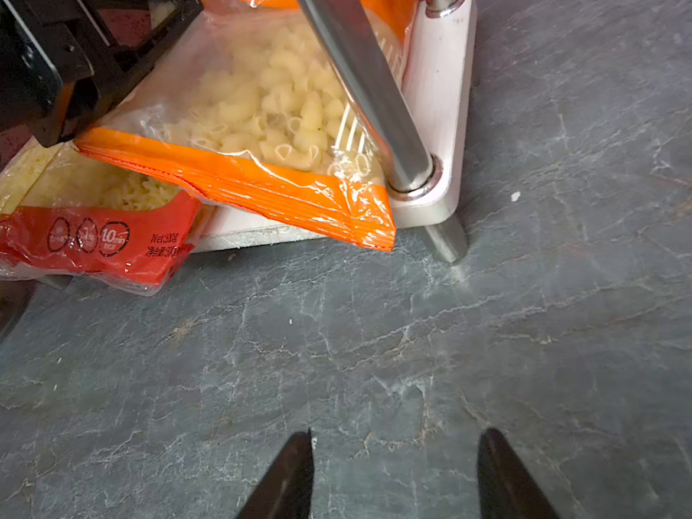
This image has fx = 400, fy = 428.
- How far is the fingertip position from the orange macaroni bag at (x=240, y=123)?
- 0.169 metres.
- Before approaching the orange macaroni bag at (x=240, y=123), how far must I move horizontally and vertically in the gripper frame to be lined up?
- Left 0.074 metres, then up 0.040 metres.
